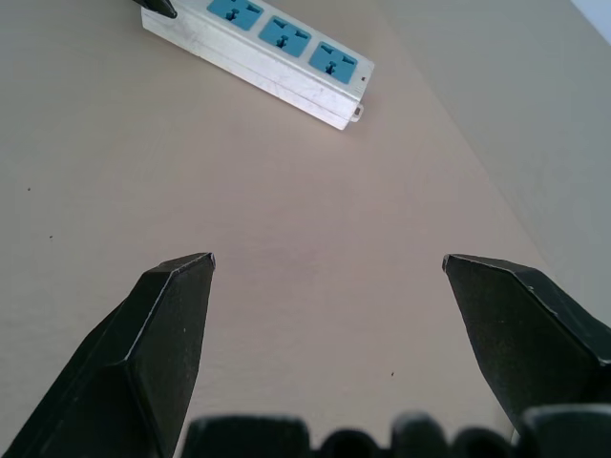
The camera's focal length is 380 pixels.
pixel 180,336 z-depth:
3.0 inches
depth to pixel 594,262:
13.3 inches
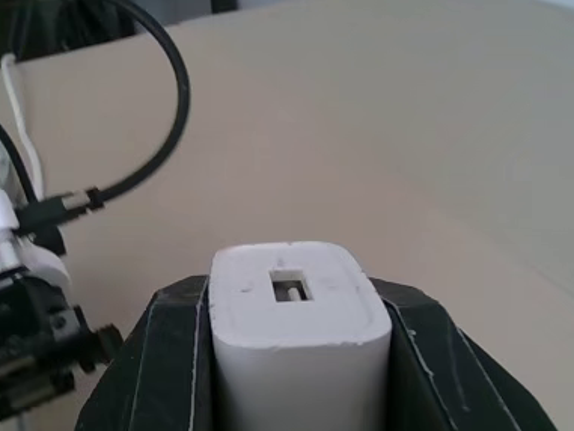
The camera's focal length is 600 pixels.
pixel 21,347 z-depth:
8.5 inches
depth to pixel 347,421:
2.8 inches
